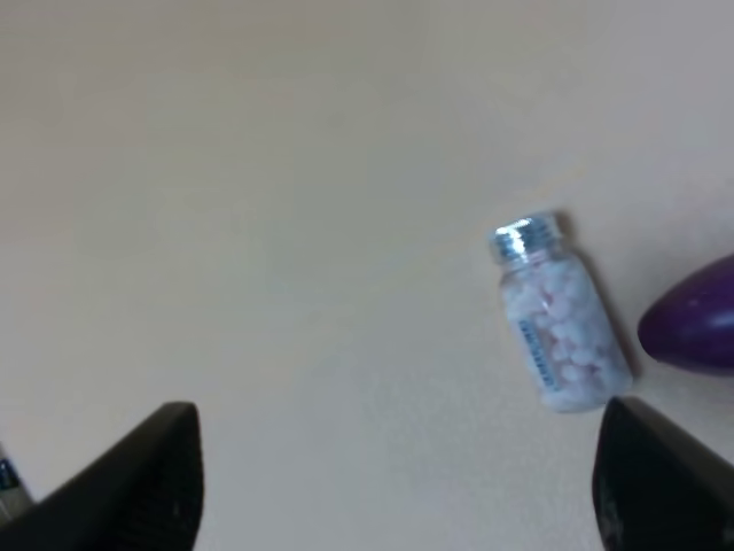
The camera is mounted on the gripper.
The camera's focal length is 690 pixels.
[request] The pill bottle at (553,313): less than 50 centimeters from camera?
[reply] Yes
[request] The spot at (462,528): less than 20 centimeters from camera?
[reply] No
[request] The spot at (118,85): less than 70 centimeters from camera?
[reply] Yes
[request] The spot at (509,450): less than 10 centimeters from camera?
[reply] No
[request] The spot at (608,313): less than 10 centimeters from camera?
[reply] No
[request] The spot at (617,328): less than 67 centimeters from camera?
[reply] Yes
